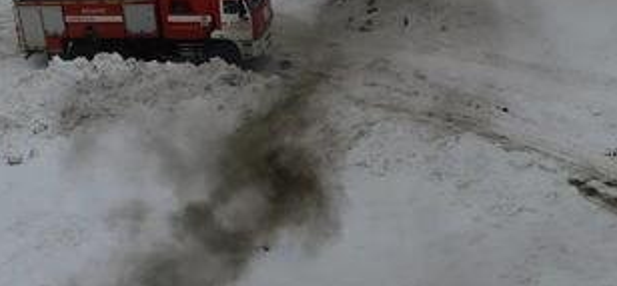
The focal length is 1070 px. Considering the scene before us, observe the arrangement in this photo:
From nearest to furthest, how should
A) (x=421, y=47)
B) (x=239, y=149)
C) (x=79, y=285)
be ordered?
(x=79, y=285) → (x=239, y=149) → (x=421, y=47)

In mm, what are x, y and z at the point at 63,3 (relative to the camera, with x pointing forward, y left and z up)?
(29521, 6715, 3840)

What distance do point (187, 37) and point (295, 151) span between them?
5772 mm

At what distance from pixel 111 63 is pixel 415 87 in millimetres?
8271

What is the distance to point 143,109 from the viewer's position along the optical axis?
27.3 metres

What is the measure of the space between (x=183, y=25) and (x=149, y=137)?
4224mm

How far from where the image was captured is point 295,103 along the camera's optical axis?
27422 millimetres

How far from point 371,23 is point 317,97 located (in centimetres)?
494

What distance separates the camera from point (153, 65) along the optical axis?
2903cm

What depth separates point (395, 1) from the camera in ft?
106

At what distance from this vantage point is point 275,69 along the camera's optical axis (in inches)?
1163

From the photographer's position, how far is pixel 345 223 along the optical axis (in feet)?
75.1

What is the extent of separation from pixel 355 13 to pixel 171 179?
10.2 metres

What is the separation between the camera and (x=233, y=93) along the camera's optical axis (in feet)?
91.0

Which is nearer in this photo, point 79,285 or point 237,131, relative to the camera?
point 79,285

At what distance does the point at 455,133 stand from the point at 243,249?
20.9ft

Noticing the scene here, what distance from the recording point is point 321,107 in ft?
89.2

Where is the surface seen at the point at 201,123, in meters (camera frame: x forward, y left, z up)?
(26.63, 2.65, 0.50)

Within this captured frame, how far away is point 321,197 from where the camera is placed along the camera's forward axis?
77.8 feet

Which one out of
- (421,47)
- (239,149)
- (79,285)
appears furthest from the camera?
(421,47)

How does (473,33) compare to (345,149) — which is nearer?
(345,149)

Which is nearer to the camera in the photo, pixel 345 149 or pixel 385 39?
pixel 345 149

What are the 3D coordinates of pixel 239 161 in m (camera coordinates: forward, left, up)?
(25.06, 1.61, -0.42)
